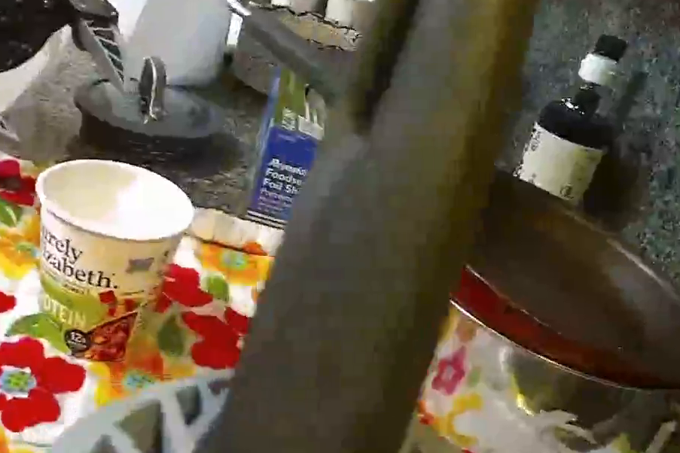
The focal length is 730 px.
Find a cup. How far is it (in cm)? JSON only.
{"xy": [105, 269], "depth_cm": 39.5}
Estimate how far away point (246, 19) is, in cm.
52.3
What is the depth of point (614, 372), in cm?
34.6
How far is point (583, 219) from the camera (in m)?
0.510
